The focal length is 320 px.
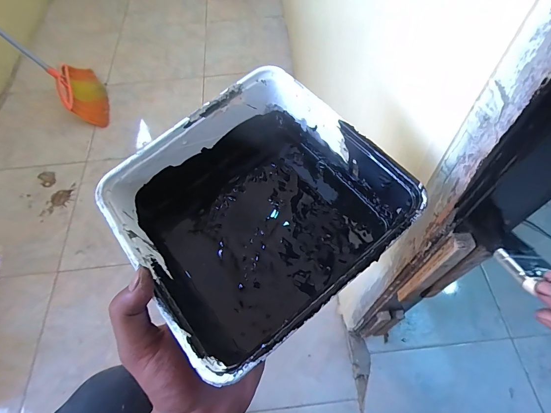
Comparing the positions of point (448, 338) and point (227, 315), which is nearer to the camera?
point (227, 315)

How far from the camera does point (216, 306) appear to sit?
272mm

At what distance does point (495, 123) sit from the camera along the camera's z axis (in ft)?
0.720

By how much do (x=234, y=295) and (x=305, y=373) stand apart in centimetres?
59.4

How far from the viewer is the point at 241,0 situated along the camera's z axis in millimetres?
1667

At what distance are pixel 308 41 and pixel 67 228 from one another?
3.766ft

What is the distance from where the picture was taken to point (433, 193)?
1.019 feet

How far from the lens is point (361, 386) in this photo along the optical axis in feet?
2.441

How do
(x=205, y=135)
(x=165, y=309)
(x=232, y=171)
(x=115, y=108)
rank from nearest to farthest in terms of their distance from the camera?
(x=165, y=309) < (x=205, y=135) < (x=232, y=171) < (x=115, y=108)

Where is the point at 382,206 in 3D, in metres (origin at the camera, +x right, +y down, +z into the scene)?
(0.094, 0.000, 0.280)

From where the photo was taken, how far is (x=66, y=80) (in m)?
1.140

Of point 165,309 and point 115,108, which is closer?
point 165,309

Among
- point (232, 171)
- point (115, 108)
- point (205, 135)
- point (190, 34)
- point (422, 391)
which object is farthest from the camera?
point (190, 34)

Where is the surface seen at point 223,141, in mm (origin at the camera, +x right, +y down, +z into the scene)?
(-52, -66, 325)

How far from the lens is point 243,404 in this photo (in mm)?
252

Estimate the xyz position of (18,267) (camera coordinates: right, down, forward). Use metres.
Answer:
(-0.698, 0.165, 0.903)

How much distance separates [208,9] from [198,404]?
5.777ft

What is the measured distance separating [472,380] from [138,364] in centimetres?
79.6

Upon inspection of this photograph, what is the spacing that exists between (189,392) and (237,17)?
182.7 cm

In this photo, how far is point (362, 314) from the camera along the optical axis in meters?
0.649

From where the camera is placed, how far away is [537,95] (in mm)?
183

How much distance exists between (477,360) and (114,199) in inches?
33.40

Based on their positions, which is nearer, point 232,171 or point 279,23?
point 232,171
